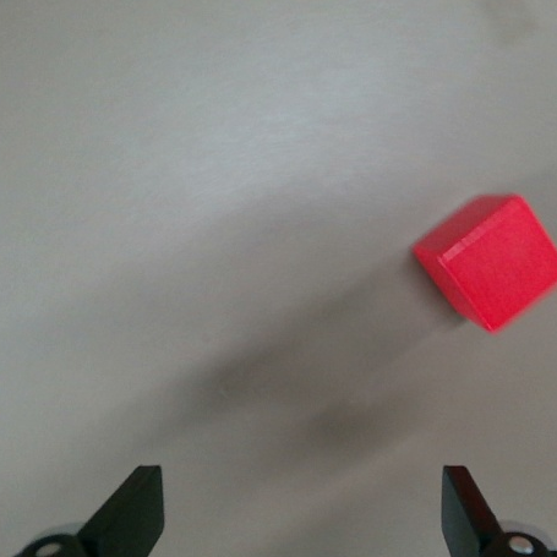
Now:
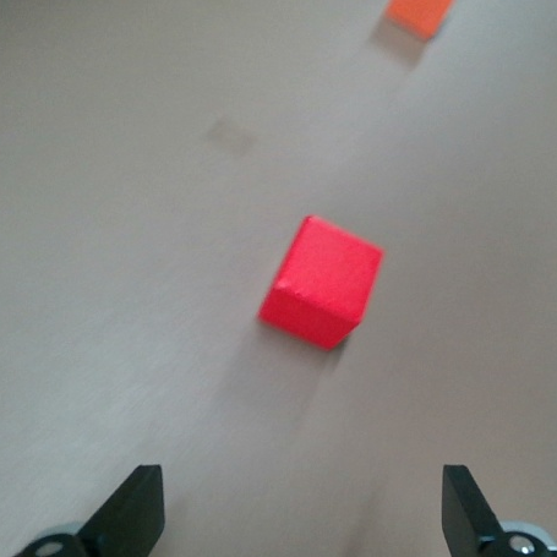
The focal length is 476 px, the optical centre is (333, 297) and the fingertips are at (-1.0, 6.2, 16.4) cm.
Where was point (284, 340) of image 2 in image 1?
[423, 283]
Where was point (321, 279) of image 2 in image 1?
[485, 273]
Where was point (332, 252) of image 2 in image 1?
[515, 249]
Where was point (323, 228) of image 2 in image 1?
[523, 217]
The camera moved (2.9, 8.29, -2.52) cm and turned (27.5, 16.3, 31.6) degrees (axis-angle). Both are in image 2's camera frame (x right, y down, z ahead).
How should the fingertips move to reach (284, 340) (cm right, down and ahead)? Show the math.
Same point in image 1: (423, 283)
Lens distortion: small
Without the rotation = (423, 283) rotated by (-27.5, -16.3, -31.6) degrees = (337, 502)
Parallax in y = 502 − 340 = 162 px
Pixels from centre = 502 − 297 = 205 px
Depth = (focal length × move down − pixels from centre × move ahead) / parallax = (476 × 8.29 − 205 × (-2.52)) / 162 = (3946.04 − (-516.6)) / 162 = 4462.64 / 162 = 27.5 cm
Right of the camera = (x − centre x) × depth / focal length = (284 − 333) × 27.5 / 476 = -2.8 cm
Down from the camera = (y − centre y) × depth / focal length = (340 − 297) × 27.5 / 476 = 2.5 cm
From the fingertips = (right, down, depth) − fingertips = (-2.8, 2.5, 27.5) − (-1.0, 6.2, 16.4) = (-1.8, -3.7, 11.1) cm
Between the fingers? no
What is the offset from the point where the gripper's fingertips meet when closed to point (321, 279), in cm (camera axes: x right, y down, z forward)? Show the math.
Same point in image 1: (485, 273)
Lens distortion: small
Without the rotation = (485, 273) rotated by (-27.5, -16.3, -31.6) degrees = (382, 456)
Parallax in y = 456 − 279 = 177 px
Pixels from centre = 456 − 297 = 159 px
Depth = (focal length × move down − pixels from centre × move ahead) / parallax = (476 × 8.29 − 159 × (-2.52)) / 177 = (3946.04 − (-400.68)) / 177 = 4346.72 / 177 = 24.6 cm
Right of the camera = (x − centre x) × depth / focal length = (321 − 333) × 24.6 / 476 = -0.6 cm
Down from the camera = (y − centre y) × depth / focal length = (279 − 297) × 24.6 / 476 = -0.9 cm
From the fingertips = (right, down, depth) − fingertips = (-0.6, -0.9, 24.6) − (-1.0, 6.2, 16.4) = (0.4, -7.1, 8.2) cm
Between the fingers? no
